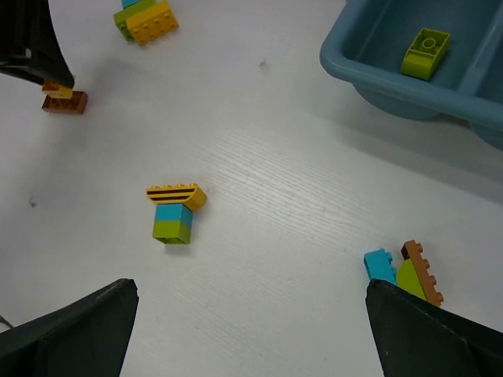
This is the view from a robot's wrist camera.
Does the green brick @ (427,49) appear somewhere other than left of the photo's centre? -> yes
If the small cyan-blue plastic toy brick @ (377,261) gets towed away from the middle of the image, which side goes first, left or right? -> right
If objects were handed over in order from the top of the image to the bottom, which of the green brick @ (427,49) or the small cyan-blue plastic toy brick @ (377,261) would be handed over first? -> the green brick
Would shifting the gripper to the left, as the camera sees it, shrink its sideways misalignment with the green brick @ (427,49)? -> no
